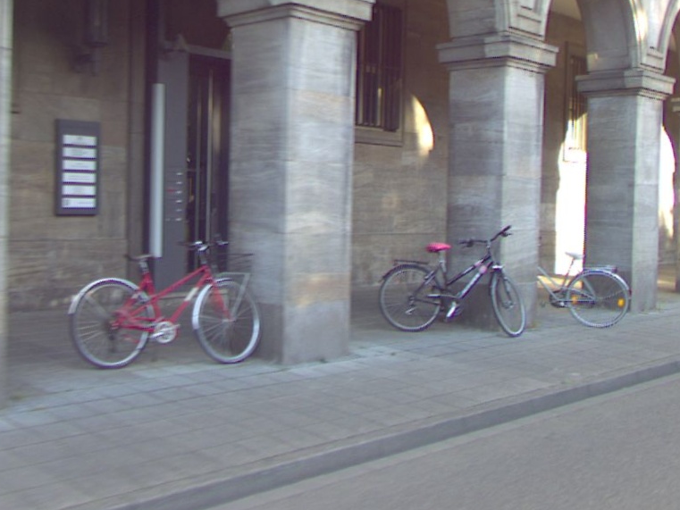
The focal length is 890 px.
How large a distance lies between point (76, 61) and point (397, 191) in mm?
6502

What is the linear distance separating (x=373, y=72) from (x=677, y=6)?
172 inches

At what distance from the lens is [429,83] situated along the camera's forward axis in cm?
1542

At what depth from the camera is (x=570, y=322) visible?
11.2 meters

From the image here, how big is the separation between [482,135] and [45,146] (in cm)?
500

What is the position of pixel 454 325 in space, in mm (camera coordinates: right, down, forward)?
(1221, 745, 10353)

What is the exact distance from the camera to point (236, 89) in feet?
26.1

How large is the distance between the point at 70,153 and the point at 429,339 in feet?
14.3

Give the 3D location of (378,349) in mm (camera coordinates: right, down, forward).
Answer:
(320, 844, 8534)

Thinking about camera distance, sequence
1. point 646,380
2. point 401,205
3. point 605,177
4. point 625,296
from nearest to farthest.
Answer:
1. point 646,380
2. point 625,296
3. point 605,177
4. point 401,205

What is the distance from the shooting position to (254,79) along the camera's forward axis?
7825mm

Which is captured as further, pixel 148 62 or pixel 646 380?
pixel 148 62

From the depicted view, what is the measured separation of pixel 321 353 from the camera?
318 inches

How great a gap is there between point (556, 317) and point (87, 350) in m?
6.65

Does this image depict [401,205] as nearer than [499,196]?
No

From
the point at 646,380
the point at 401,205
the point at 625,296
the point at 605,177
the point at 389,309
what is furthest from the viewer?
the point at 401,205

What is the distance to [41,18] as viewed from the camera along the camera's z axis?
370 inches

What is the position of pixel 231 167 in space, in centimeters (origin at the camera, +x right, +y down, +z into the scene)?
(-97, -75, 788)

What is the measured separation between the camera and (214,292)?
24.8 feet

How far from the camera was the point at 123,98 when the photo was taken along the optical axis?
10365 millimetres

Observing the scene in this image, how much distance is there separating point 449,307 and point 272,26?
3913 millimetres

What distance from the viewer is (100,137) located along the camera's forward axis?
9.98m

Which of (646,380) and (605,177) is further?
(605,177)
